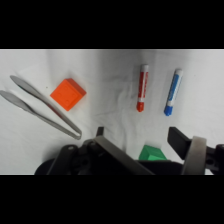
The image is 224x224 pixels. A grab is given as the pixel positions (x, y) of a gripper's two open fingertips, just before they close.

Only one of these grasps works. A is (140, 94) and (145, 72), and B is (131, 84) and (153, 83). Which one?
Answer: B

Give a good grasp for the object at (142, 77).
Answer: [[135, 89], [149, 89]]

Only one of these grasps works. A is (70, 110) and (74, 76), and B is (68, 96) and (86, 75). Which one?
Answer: A

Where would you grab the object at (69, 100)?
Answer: [[58, 83], [81, 103]]

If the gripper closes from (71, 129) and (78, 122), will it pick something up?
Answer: No

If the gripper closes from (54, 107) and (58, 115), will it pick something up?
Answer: No

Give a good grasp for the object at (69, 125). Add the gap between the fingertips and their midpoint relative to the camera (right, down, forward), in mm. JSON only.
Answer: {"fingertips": [[53, 114], [59, 108]], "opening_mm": 26, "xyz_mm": [-161, -7, 349]}

